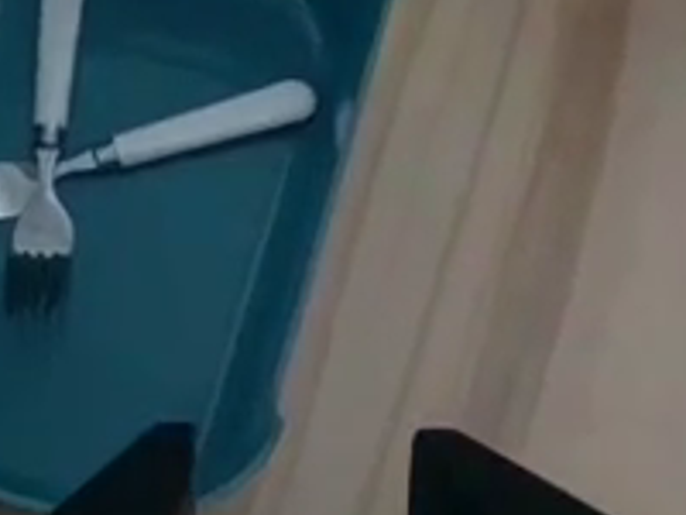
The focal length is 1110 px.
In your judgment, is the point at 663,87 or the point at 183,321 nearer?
the point at 183,321

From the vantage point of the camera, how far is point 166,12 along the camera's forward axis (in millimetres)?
475

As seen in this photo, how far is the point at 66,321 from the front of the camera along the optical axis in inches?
16.51

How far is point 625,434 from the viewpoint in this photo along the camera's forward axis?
441mm

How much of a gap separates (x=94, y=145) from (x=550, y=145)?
0.626ft

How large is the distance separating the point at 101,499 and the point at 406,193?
0.385 metres

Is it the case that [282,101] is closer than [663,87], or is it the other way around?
[282,101]

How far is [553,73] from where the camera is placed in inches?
19.50

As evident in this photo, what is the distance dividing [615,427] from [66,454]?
211 mm

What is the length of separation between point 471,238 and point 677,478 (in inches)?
4.79

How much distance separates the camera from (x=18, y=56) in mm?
455

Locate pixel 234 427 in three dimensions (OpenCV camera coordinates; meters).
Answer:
(-0.038, 0.058, 0.376)

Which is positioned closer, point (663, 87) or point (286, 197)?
point (286, 197)

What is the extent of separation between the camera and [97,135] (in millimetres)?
450

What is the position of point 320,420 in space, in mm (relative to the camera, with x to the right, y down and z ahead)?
(-9, 62, 424)

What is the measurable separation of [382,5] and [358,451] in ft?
0.539

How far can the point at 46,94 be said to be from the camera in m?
0.443

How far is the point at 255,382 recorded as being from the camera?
38.0 cm

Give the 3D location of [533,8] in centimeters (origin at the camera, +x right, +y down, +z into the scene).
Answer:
(8.2, -10.9, 50.6)

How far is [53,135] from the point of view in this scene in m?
0.439

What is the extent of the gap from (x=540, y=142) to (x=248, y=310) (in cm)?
14.7
